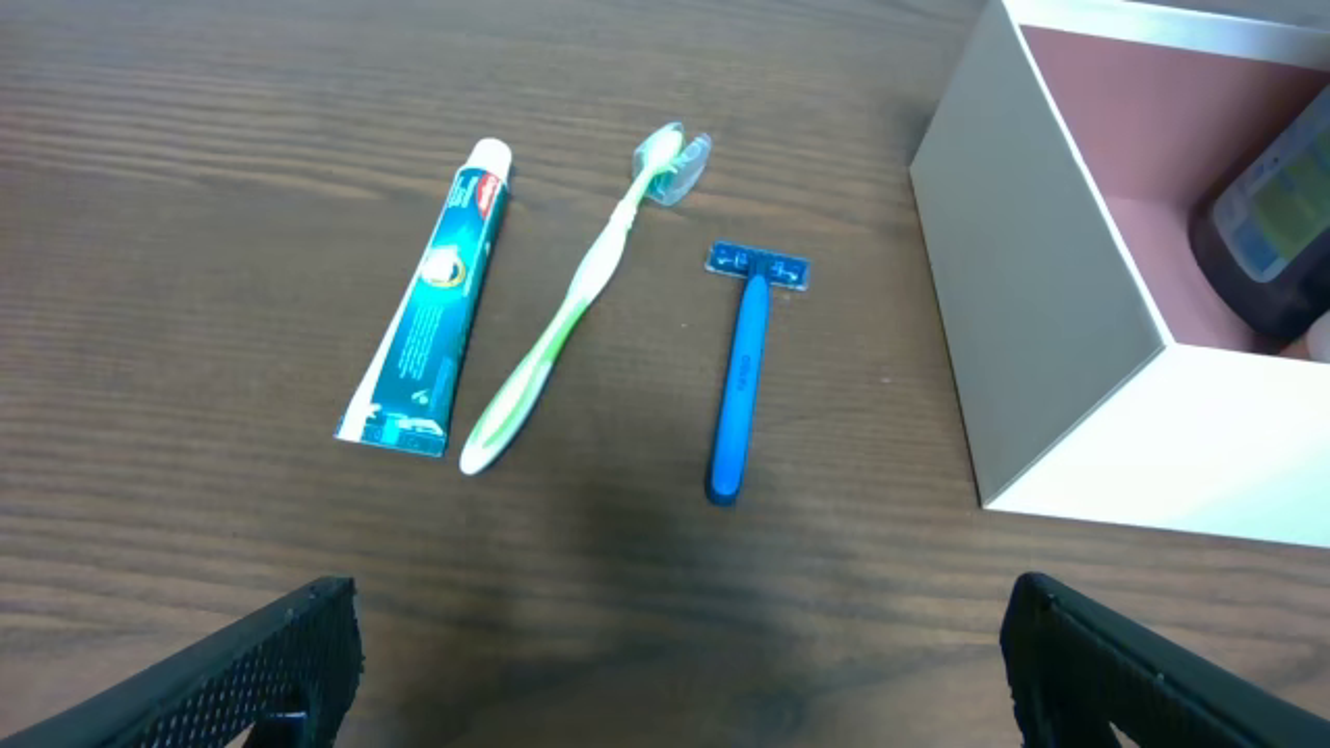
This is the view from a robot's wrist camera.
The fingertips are 108mm off the work surface.
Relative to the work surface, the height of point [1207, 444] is 55mm.
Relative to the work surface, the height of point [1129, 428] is 59mm.
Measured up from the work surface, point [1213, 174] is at 25mm.
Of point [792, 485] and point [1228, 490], point [792, 485] is lower.
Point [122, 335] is 0mm above the work surface.
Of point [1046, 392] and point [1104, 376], point [1104, 376] is higher.
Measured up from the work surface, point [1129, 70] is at 70mm.
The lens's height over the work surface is 204mm.
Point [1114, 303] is 86mm above the work surface.
